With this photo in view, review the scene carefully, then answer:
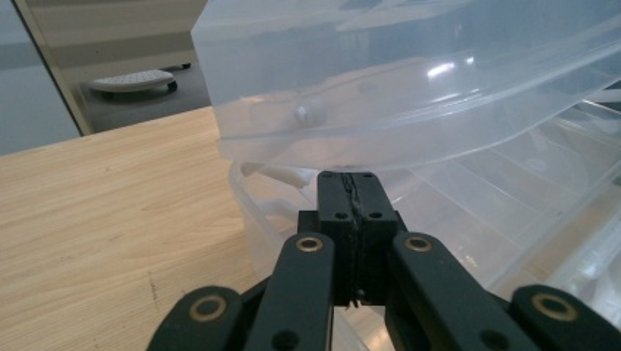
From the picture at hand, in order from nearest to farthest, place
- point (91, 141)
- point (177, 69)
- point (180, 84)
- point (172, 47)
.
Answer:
point (91, 141), point (172, 47), point (180, 84), point (177, 69)

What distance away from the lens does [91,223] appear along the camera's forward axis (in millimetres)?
309

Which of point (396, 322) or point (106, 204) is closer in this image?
point (396, 322)

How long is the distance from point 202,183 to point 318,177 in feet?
0.898

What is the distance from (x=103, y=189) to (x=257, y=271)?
0.208 metres

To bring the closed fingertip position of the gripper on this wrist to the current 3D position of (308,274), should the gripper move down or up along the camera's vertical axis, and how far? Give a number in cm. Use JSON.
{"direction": "down", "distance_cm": 1.8}

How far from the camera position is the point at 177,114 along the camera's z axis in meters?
0.475

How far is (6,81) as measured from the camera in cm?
104.2

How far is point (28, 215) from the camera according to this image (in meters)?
0.312

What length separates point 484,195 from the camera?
0.334 m

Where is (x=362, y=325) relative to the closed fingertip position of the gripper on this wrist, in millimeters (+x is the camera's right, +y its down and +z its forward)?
(29, 112, 128)

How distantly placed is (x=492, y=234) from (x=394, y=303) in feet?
0.882

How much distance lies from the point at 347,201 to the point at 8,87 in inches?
56.31

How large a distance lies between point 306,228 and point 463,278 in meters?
0.043

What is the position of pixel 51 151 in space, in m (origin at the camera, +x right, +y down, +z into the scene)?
(-0.324, -0.029, 0.393)

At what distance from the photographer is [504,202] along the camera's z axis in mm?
327

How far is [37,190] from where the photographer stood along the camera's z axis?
339 mm

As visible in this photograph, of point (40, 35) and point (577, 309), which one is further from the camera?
point (40, 35)

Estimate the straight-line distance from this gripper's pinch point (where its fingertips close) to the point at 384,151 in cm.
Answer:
4.1

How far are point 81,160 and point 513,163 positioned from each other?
515 mm

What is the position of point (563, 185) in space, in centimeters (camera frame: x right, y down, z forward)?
(27.5, 1.1, 34.4)

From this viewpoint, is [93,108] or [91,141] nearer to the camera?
[91,141]

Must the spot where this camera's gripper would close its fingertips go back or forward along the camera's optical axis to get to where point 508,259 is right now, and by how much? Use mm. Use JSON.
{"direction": "forward", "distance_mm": 167}

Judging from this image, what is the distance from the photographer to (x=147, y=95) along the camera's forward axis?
1768 mm

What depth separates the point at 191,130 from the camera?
443 mm

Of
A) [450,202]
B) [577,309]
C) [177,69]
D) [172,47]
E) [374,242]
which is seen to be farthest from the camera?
[177,69]

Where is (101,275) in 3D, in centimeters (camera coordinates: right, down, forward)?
(-17.7, 8.5, 26.6)
